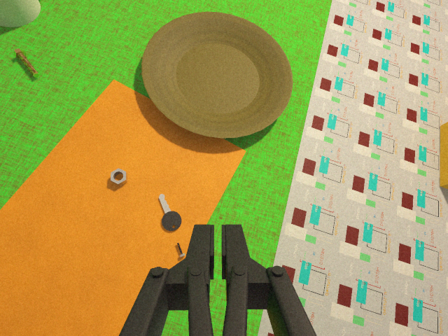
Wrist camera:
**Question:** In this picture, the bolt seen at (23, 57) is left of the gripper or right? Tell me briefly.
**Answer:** Left, I think.

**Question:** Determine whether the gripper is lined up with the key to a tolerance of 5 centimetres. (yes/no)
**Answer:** No

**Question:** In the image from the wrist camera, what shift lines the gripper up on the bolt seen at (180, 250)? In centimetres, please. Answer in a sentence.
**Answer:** The move is 4.8 centimetres left and 14.7 centimetres down.

